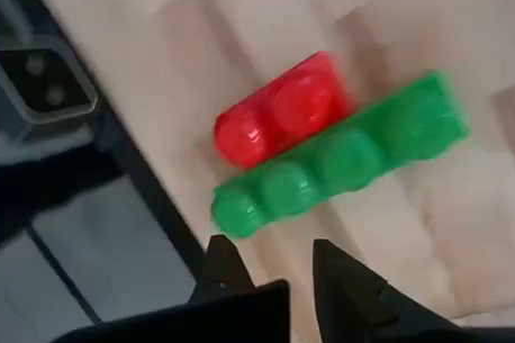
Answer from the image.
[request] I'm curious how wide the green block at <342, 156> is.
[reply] 1.1 in.
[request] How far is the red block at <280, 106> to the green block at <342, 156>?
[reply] 1.3 in.
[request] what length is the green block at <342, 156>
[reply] 4.8 in.
